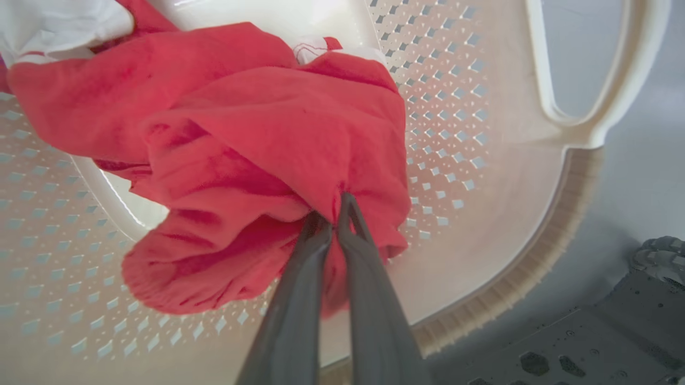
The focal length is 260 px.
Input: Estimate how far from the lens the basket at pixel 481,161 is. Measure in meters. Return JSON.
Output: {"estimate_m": 0.163}
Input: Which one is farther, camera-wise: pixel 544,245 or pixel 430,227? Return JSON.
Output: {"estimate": "pixel 430,227"}
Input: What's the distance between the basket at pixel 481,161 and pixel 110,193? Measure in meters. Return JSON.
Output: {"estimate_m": 0.272}
